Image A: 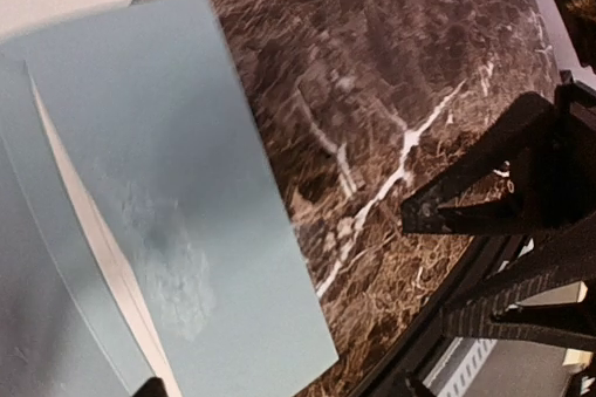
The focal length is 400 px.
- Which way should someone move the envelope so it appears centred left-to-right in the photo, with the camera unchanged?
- Right.
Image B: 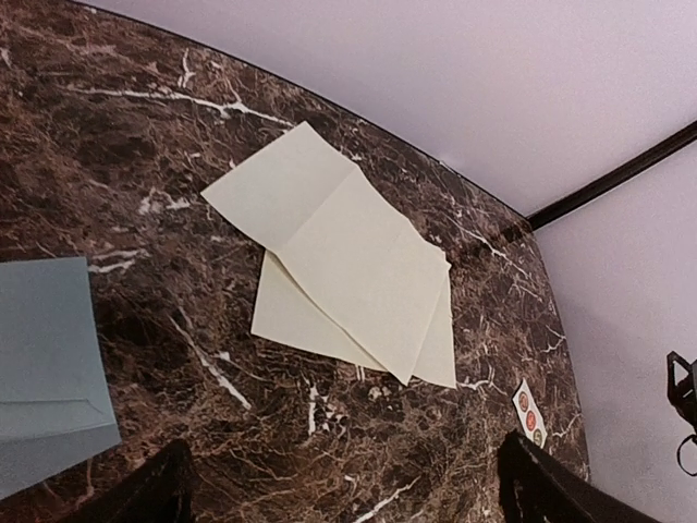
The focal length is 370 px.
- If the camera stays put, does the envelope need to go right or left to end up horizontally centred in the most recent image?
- Right.
